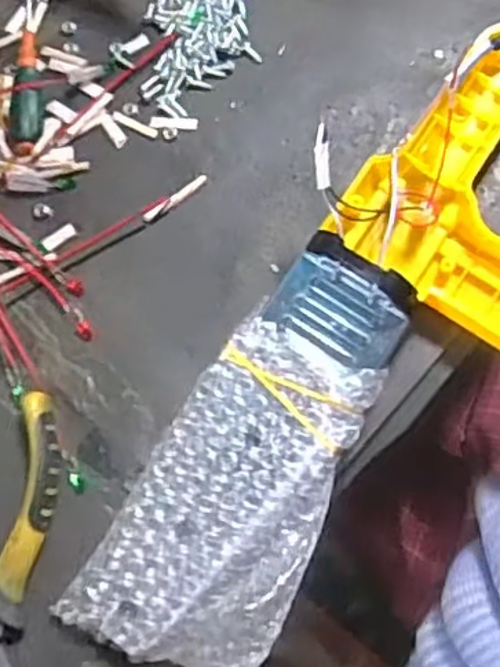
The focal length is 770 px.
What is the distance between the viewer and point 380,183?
37.6cm

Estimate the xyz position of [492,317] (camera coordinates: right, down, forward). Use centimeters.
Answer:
(11.9, -0.8, 36.9)

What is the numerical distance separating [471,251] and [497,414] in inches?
5.09

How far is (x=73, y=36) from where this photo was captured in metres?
0.437

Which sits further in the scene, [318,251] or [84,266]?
[84,266]

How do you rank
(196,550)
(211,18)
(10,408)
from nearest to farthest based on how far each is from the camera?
(196,550), (10,408), (211,18)

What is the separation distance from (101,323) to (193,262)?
0.053m

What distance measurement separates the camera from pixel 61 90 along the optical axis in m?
0.426

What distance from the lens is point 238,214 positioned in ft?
1.301

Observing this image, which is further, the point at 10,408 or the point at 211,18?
the point at 211,18

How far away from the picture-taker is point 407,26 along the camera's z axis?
0.418 metres

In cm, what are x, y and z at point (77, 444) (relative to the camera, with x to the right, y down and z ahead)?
(-7.7, 4.9, 37.7)

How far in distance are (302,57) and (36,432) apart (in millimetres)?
239

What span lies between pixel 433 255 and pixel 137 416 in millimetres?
160

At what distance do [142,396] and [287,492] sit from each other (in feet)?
0.278

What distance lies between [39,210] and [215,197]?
0.089 m

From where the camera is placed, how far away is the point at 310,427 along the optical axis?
34.3cm

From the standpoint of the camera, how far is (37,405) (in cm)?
37.2

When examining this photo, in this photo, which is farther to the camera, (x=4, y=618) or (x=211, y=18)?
(x=211, y=18)

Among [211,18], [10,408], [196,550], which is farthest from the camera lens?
[211,18]

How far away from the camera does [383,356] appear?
34.6 cm

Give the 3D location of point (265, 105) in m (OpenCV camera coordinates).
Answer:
(0.008, -0.125, 0.413)

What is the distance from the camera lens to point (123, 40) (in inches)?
17.00
